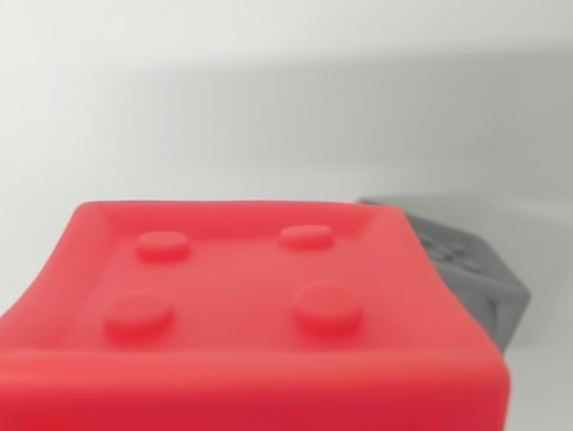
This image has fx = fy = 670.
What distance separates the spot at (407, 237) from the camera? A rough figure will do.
About 4 inches.
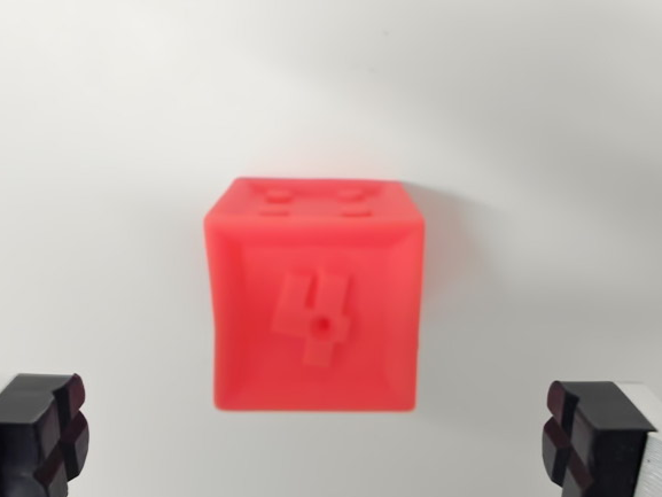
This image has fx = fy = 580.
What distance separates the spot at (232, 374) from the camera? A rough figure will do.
About 6 inches.
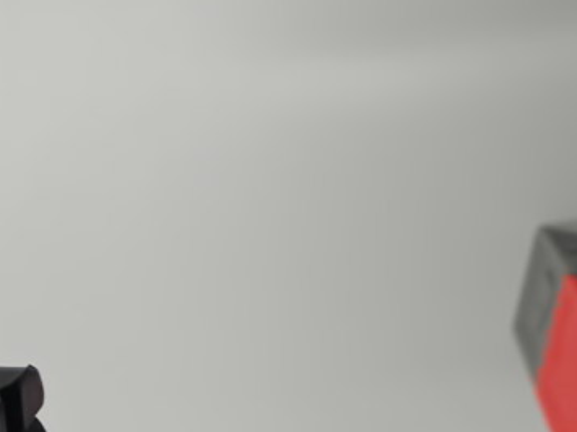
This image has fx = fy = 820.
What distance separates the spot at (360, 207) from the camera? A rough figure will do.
About 15 inches.
